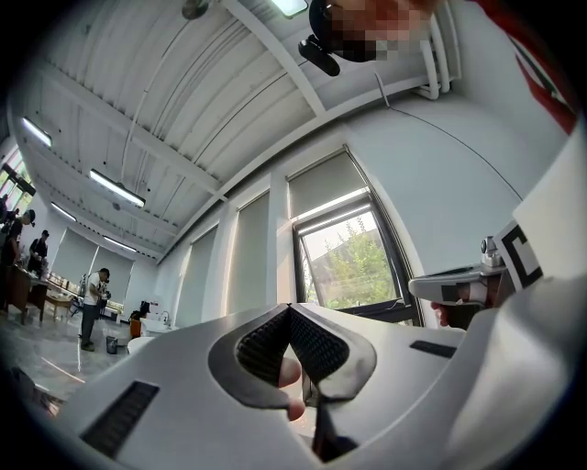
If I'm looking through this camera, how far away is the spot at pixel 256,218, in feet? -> Looks like 5.3 feet.
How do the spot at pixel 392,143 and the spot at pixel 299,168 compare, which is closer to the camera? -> Pretty sure it's the spot at pixel 392,143.
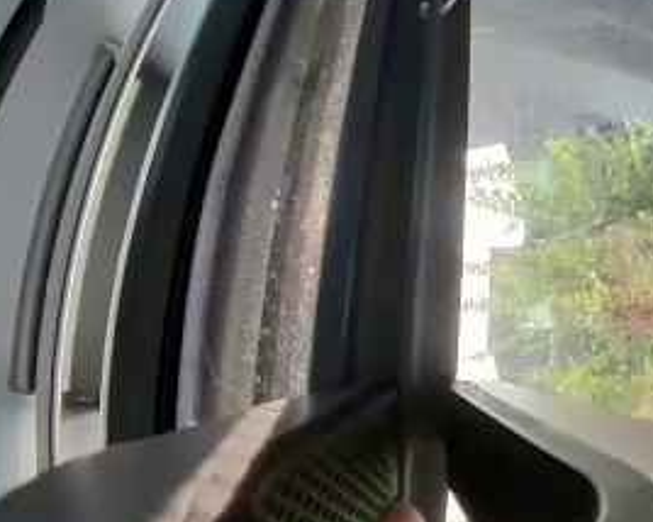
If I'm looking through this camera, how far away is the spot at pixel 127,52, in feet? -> Looks like 1.1 feet.
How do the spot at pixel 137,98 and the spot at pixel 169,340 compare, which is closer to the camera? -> Pretty sure it's the spot at pixel 169,340.
